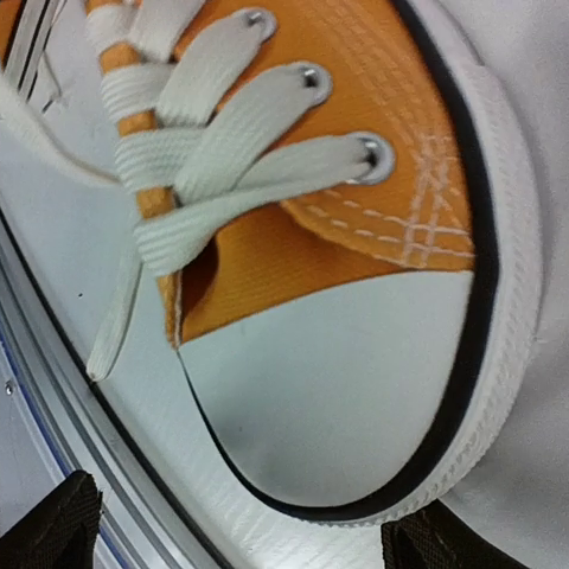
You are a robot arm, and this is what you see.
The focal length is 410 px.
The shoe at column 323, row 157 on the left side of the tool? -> no
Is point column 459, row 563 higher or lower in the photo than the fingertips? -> lower
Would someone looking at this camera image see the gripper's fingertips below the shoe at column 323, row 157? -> yes
